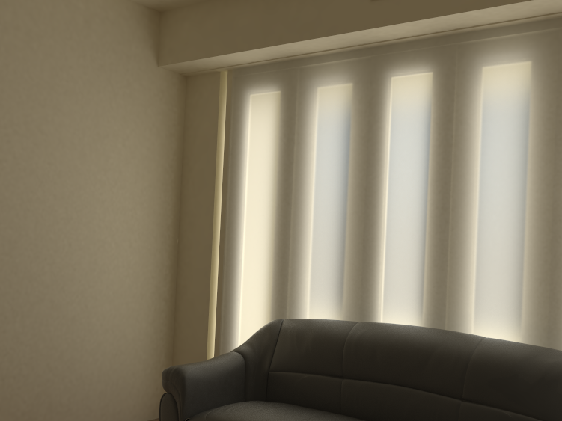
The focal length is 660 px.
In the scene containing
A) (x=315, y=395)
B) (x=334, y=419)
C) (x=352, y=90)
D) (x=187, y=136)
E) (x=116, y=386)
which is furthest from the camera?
(x=187, y=136)

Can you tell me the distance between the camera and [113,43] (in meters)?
4.55

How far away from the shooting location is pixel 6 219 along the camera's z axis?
12.8 feet

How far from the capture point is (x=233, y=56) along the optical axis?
14.9 feet

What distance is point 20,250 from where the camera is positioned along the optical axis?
3978mm

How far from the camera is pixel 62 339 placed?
422 cm

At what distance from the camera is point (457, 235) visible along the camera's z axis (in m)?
3.75

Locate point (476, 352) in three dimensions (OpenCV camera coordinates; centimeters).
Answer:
(97, 70, 329)

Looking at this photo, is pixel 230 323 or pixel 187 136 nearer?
pixel 230 323

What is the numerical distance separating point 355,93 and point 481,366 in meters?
1.86

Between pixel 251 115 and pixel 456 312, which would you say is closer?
pixel 456 312

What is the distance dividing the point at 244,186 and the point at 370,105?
1089 millimetres

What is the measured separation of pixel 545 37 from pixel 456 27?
1.57 feet

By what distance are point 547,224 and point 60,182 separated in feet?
9.49

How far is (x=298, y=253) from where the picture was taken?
4.38 meters

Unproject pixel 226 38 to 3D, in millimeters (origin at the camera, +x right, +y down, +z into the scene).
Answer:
(-369, -1159, 4503)

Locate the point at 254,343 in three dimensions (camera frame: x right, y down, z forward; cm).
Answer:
(-17, 82, 407)

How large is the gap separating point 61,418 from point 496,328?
2.74 metres

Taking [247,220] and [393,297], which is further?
[247,220]

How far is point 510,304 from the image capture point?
3.55 m

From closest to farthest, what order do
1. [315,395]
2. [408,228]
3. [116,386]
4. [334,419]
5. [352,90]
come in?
[334,419] → [315,395] → [408,228] → [352,90] → [116,386]

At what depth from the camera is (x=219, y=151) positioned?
4917 mm

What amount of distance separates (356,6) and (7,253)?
2.52m
